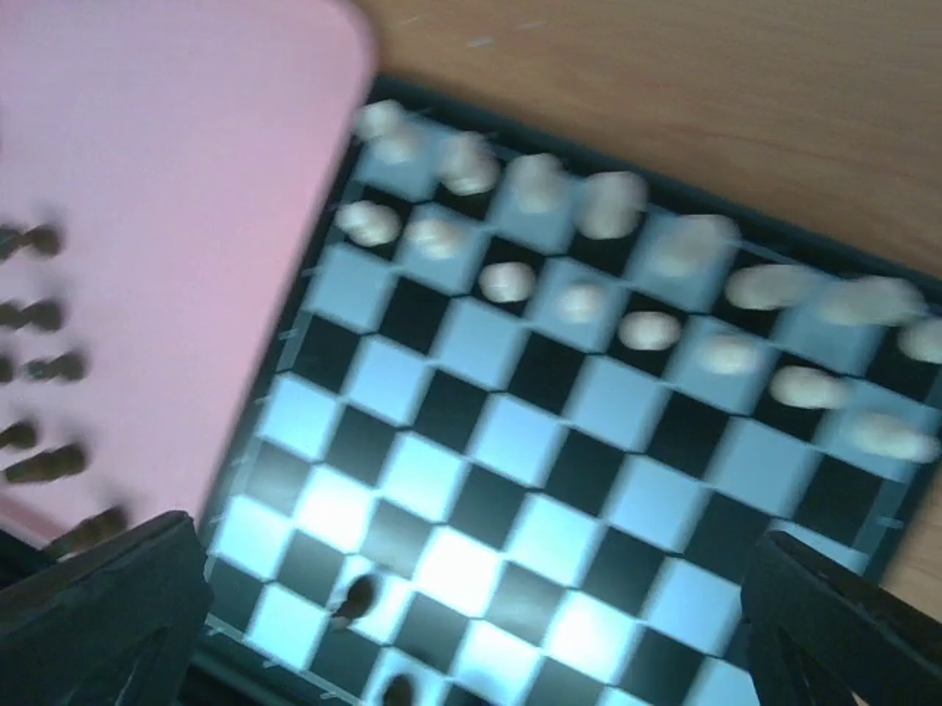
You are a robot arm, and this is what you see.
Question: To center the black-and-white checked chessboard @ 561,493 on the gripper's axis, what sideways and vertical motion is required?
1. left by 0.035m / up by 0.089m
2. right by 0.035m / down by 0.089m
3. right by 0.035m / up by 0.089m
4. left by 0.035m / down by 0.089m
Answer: 2

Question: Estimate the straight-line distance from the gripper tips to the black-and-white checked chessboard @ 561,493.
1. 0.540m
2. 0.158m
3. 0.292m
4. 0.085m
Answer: 2

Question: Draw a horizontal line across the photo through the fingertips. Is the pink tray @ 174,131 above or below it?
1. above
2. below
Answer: 1

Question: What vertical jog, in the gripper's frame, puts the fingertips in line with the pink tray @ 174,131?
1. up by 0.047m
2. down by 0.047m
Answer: 1

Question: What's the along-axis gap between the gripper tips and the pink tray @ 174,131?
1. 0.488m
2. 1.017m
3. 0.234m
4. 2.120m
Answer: 3

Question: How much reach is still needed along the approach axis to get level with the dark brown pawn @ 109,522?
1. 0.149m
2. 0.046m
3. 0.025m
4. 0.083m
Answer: 1

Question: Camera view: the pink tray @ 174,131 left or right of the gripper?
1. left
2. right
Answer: 1

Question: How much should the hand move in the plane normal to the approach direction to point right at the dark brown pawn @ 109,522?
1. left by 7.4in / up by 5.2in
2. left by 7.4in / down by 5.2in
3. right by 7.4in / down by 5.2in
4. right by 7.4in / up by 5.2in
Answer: 2

